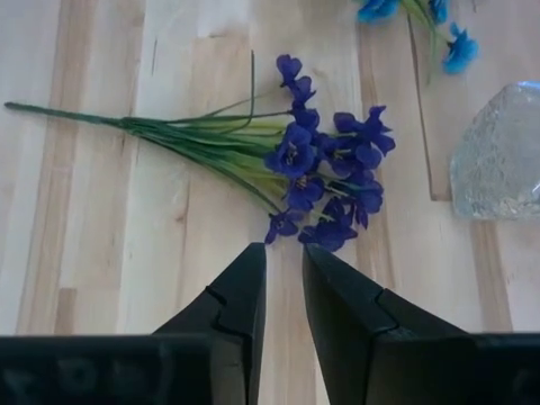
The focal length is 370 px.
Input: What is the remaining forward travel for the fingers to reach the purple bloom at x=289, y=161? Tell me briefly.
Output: 115 mm or so.
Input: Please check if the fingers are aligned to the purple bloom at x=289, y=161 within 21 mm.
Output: yes
